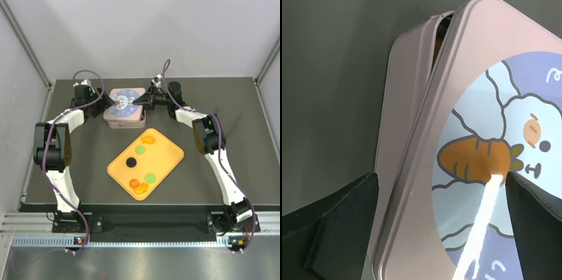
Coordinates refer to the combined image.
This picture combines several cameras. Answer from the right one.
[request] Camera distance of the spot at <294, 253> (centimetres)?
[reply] 7.0 centimetres
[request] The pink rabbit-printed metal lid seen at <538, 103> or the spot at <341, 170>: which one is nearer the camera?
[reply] the pink rabbit-printed metal lid seen at <538, 103>
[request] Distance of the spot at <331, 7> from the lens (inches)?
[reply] 7.0 inches
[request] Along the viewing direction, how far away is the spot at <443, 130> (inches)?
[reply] 5.4 inches
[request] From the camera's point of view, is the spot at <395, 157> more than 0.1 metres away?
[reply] yes
